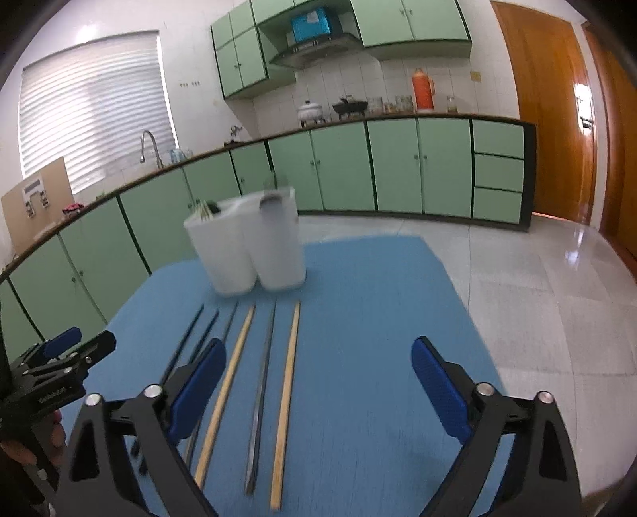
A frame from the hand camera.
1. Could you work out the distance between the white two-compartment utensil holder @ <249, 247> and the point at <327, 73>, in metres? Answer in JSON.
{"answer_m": 2.389}
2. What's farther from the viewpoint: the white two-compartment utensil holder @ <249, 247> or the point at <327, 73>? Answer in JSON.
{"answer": "point at <327, 73>"}
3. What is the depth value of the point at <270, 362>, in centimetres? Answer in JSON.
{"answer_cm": 23.0}
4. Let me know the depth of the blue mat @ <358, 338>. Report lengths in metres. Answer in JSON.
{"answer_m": 0.238}
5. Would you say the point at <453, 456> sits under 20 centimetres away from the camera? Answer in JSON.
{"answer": true}
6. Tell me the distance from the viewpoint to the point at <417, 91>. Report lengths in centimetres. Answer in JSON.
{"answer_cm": 121.0}
